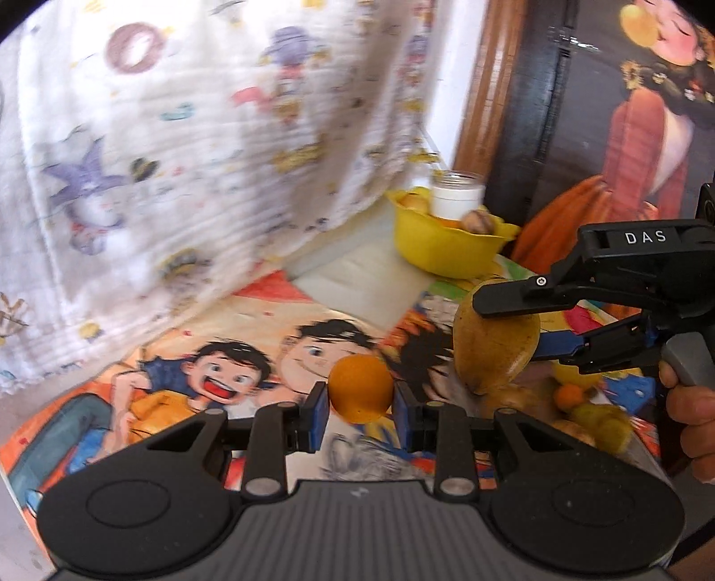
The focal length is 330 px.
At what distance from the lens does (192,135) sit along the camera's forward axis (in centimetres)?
16.4

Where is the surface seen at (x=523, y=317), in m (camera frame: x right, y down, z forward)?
(0.087, 0.004, 0.162)

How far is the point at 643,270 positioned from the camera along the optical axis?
0.102 meters

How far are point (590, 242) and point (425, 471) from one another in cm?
19.3

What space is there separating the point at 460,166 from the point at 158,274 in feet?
1.860

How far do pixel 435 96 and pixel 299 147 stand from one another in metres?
0.450

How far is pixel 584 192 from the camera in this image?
2.107 ft

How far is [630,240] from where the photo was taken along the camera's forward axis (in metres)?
0.100

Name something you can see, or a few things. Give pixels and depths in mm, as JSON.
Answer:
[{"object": "yellow bowl", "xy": [440, 250], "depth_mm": 456}, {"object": "small orange", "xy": [361, 388], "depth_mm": 139}, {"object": "speckled yellow-green pear", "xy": [494, 349], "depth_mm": 163}, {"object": "white cup", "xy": [456, 199], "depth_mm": 438}, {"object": "cartoon-printed cover", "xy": [250, 357], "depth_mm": 293}, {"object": "walnut", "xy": [479, 221], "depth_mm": 417}]

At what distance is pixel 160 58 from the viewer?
118 millimetres

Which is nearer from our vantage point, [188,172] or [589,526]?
[589,526]

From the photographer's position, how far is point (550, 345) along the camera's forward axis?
18.8 cm

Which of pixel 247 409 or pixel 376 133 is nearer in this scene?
pixel 247 409

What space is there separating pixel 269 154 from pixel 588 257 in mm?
223

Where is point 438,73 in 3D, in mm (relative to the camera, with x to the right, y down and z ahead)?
(150, -453, 505)

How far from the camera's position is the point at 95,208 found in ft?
0.434

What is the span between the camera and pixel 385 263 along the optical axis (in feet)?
1.671
